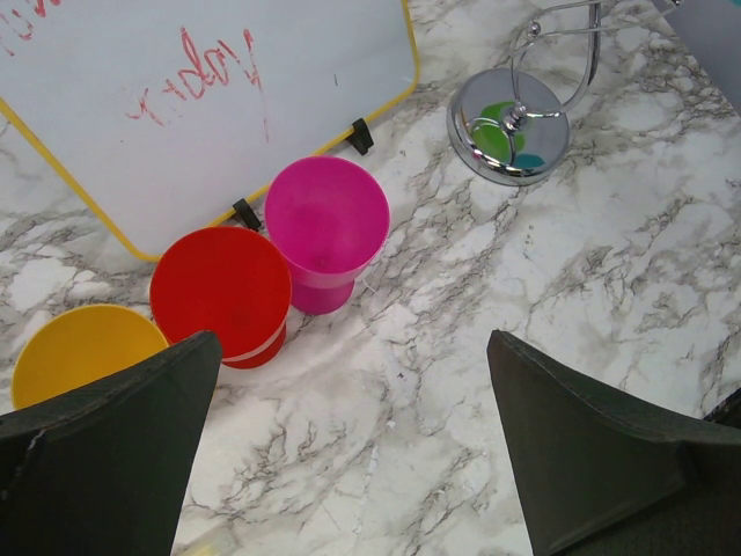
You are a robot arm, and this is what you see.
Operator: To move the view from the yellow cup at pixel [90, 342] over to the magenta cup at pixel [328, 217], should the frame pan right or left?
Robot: Right.
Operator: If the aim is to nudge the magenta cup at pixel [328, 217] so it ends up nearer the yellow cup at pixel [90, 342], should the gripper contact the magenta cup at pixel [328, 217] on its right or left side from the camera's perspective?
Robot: Right.
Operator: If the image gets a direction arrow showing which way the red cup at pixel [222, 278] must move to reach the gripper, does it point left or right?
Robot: Right.
